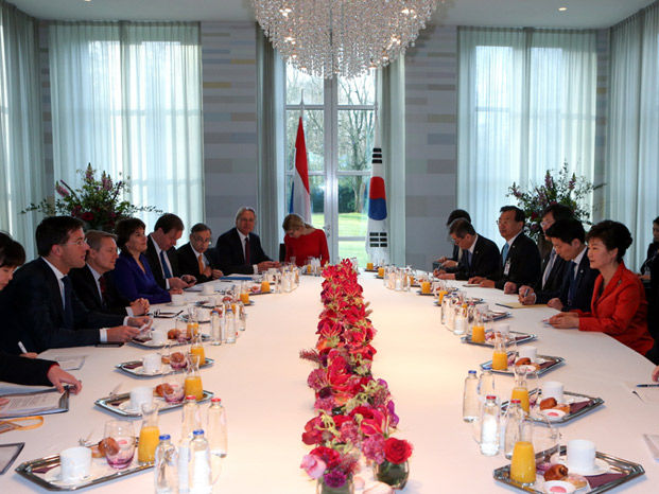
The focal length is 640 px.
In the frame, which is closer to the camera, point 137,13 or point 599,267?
point 599,267

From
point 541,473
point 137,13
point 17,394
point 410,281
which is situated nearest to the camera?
point 541,473

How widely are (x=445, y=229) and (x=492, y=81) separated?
216cm

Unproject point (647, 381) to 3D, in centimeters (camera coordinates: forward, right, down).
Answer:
(251, 126, 53)

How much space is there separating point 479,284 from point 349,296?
2511 millimetres

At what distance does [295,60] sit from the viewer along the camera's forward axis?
5.50 meters

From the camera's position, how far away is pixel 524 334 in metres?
3.31

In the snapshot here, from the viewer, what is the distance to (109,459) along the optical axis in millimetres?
1715

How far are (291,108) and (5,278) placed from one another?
6593mm

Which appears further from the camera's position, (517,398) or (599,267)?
(599,267)

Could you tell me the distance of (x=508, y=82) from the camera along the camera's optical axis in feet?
28.9

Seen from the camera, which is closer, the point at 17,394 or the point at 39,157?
the point at 17,394

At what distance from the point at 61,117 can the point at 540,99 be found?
21.4 feet

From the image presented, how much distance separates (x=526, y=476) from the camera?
1.59 metres

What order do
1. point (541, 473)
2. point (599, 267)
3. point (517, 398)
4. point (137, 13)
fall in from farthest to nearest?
point (137, 13), point (599, 267), point (517, 398), point (541, 473)

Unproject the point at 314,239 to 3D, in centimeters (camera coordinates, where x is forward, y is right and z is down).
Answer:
(699, -16, -9)

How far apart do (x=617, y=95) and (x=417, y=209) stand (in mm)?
3070

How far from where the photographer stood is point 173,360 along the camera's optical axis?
2.59 meters

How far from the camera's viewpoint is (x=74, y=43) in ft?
27.8

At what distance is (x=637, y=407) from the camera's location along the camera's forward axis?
219 cm

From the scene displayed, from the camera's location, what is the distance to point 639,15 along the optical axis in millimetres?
8014

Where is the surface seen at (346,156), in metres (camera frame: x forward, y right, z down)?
(9.18, 0.24, -1.30)

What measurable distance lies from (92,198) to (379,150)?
3.87m
